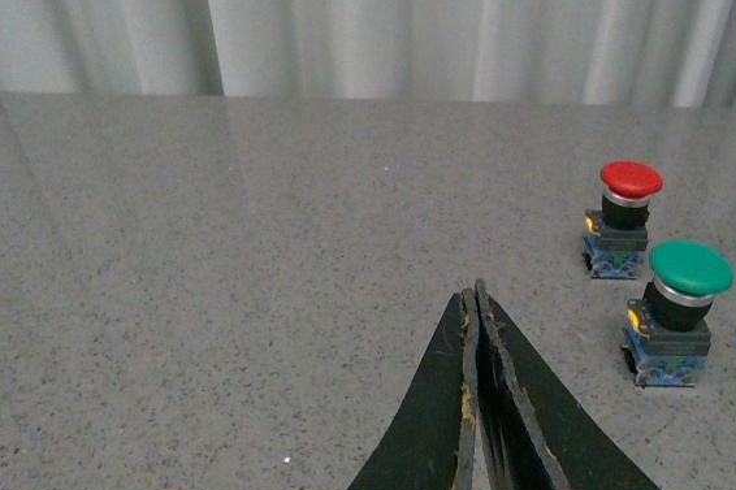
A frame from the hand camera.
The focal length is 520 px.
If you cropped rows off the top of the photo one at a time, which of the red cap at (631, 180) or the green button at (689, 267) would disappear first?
The red cap
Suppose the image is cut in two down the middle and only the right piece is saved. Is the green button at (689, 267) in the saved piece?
Yes
